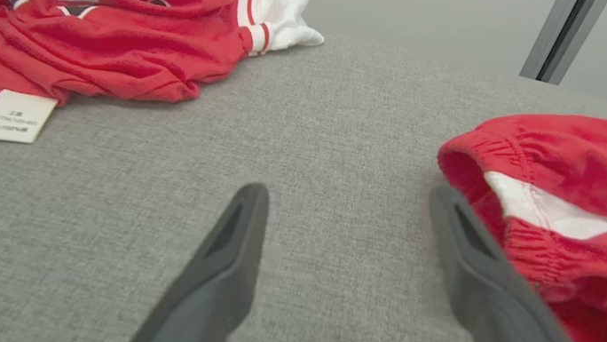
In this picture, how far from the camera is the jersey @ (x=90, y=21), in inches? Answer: Roughly 9.9 inches from the viewpoint.
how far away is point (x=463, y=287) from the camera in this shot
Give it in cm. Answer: Around 7.7 centimetres.
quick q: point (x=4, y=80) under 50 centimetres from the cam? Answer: yes
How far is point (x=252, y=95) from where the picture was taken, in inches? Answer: The camera is 10.5 inches from point (x=252, y=95).
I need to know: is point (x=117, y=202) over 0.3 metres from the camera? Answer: no
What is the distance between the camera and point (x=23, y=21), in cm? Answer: Its depth is about 25.8 centimetres.
